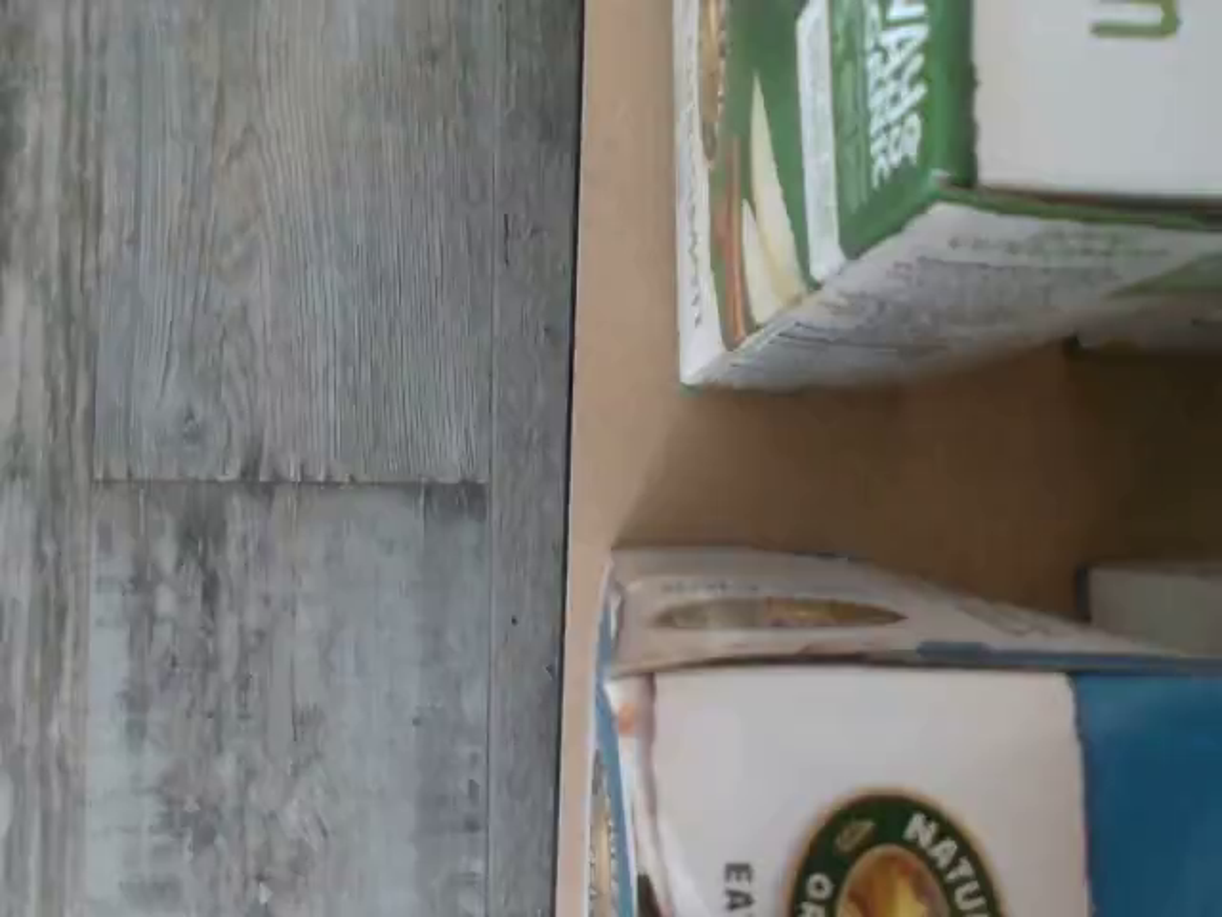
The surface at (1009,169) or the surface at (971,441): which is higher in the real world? The surface at (1009,169) is higher.
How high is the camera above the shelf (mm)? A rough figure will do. It's 316mm up.
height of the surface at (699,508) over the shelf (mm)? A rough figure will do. Its height is 0mm.
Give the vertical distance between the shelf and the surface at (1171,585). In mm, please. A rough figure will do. Its height is 47mm.
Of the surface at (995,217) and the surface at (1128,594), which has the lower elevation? It's the surface at (1128,594).
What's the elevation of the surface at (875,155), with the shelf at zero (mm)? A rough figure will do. Its height is 185mm.
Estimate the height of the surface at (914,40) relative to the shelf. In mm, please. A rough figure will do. Its height is 196mm.
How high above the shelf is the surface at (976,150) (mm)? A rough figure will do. It's 200mm up.
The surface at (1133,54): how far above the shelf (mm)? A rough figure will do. Its height is 199mm.
